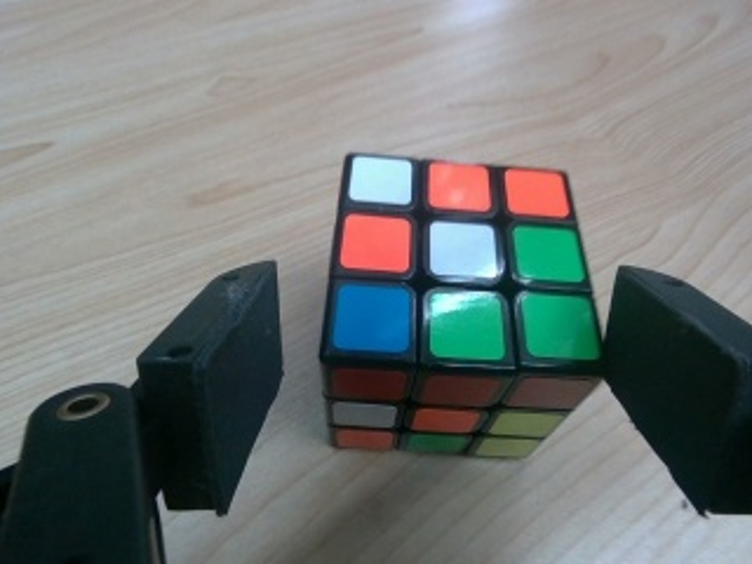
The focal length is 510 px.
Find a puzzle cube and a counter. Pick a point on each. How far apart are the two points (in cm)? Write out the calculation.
Puzzle cube: pixel (447, 301), depth ≈ 10.2 cm
Counter: pixel (76, 142), depth ≈ 19.6 cm
Gap across the image ≈ 14.6 cm
Depth gap = 19.6 - 10.2 = 9.4 cm
Distance = √(gap across the image² + depth gap²) = √(14.6² + 9.4²) = 17.4 cm
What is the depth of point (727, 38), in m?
0.28
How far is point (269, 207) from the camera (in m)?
0.18
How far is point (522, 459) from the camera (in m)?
0.14
